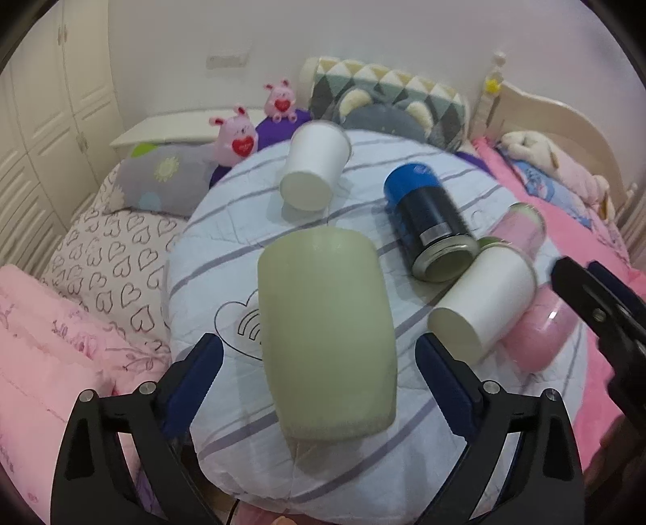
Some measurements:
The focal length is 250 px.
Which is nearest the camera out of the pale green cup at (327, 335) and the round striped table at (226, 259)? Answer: pale green cup
